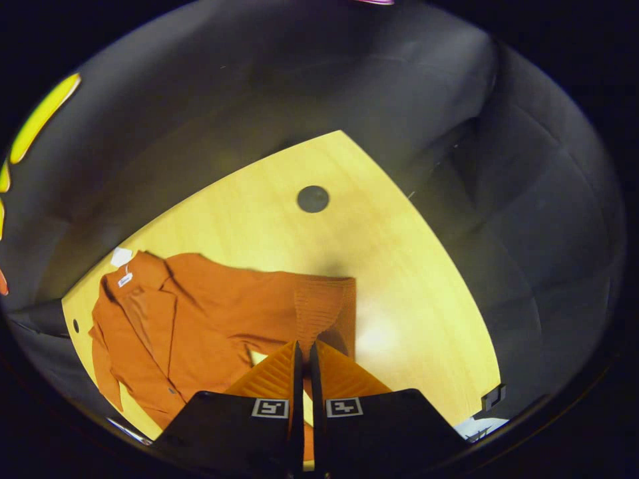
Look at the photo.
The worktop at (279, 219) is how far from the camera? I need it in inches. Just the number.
14
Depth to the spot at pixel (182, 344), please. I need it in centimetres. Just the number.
25
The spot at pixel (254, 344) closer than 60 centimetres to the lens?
yes
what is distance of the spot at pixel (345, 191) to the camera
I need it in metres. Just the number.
0.36
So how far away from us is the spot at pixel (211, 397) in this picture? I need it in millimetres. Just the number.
56
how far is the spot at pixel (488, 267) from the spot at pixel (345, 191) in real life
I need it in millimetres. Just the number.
591
